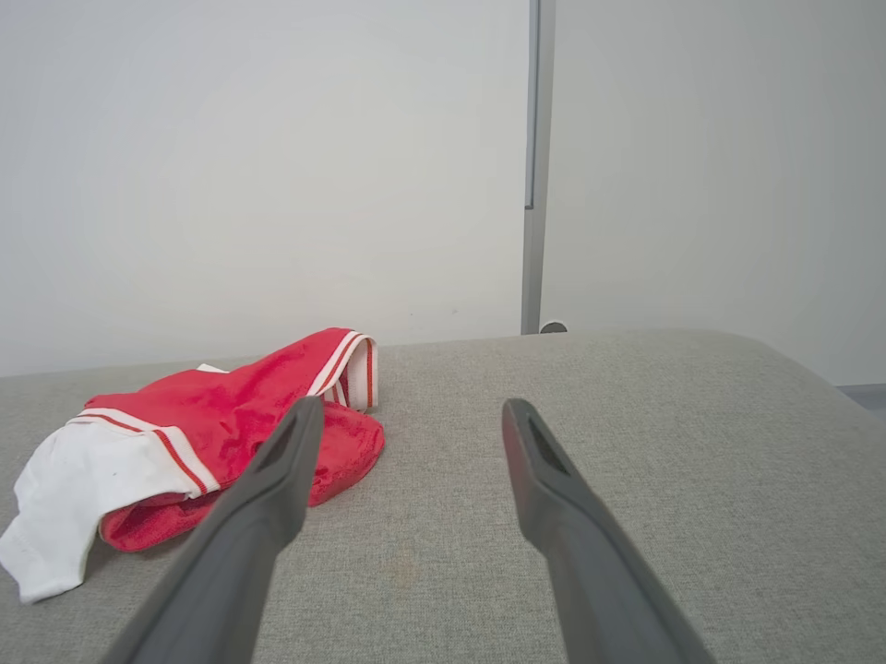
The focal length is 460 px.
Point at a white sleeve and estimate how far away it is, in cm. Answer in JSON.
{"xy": [98, 468], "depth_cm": 25.1}
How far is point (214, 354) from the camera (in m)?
0.69
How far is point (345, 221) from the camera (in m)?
0.61
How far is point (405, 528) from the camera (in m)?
0.26
